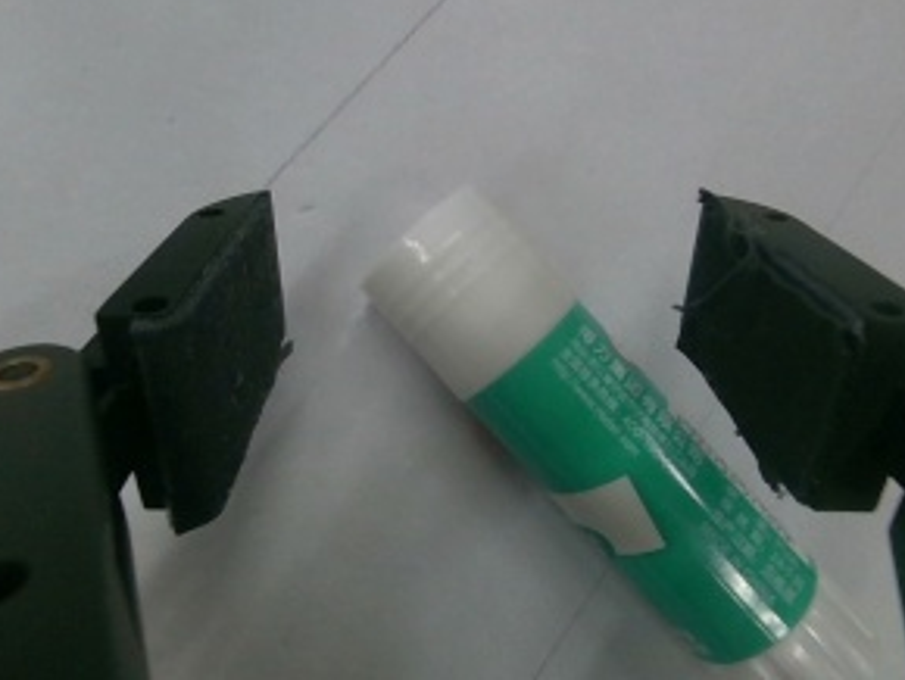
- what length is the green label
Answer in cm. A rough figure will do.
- Roughly 6 centimeters.
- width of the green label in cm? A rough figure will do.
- Roughly 2 centimeters.
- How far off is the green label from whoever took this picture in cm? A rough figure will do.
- Roughly 10 centimeters.
